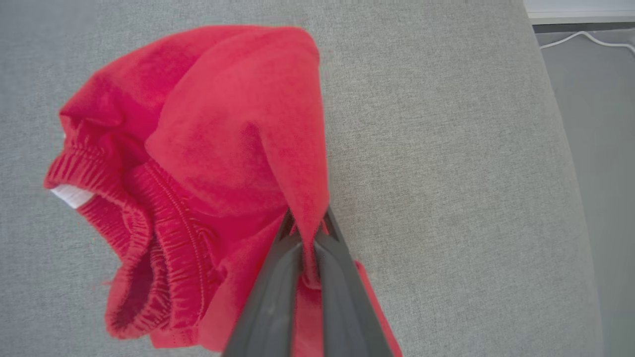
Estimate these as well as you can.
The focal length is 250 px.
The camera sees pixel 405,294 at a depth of 17 centimeters.
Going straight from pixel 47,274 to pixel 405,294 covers 25 centimeters.
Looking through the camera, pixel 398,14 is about 21 centimeters away.
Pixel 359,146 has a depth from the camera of 18 centimeters.
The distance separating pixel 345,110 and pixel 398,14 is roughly 11 centimeters.
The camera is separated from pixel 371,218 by 17 centimeters.
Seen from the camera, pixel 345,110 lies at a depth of 18 centimeters.
